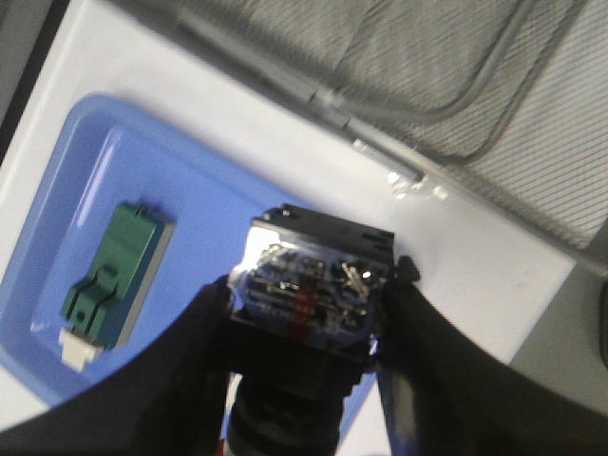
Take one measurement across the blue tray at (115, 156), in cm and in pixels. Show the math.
Physical size ≈ 27.0 cm
Edges: (46, 402), (195, 141)
Size in pixels = √((195 − 46)² + (402 − 141)²) = 301 px
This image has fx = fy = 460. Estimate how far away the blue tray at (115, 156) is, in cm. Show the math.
Distance from the camera = focal length × physical size / size in pixels = 460 × 27.0 / 301 = 41.3 cm
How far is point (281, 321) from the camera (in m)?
0.107
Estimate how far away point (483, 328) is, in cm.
33.8
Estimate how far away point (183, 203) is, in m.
0.406
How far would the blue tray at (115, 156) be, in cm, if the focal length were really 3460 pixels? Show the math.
Distance from the camera = focal length × physical size / size in pixels = 3460 × 27.0 / 301 = 310.4 cm
